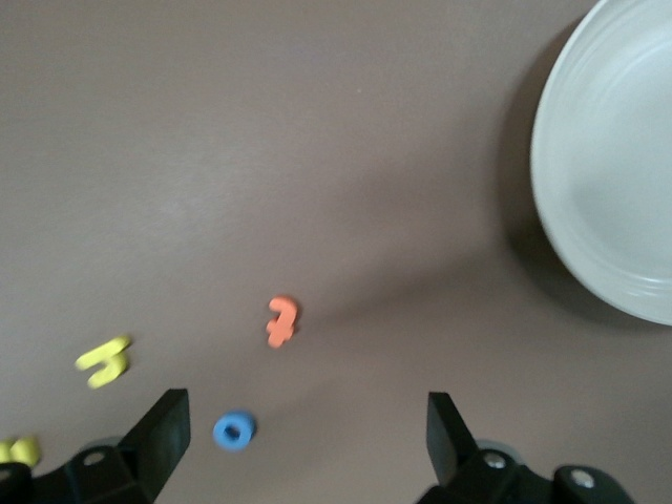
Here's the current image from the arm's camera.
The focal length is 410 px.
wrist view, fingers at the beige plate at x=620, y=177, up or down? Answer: up
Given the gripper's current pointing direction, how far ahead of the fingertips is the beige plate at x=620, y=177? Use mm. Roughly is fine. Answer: 76
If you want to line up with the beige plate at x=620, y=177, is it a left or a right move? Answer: right
